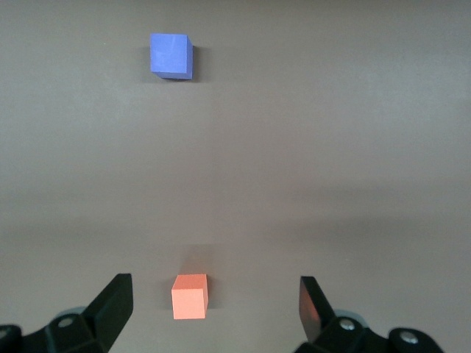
How far left or right should I steer the arm to line up with the blue block at <171, 49>? (in inches) A rough figure will do.
4 in to the left
What move in the gripper's own frame would carry the fingertips to the orange block at <190, 287>? (in inches) A rough figure will do.
3 in to the left; 8 in down; 14 in forward
How far in front of the end effector tip, along its axis, is the blue block at <171, 49>? (in inches) A rough figure will do.
13 in
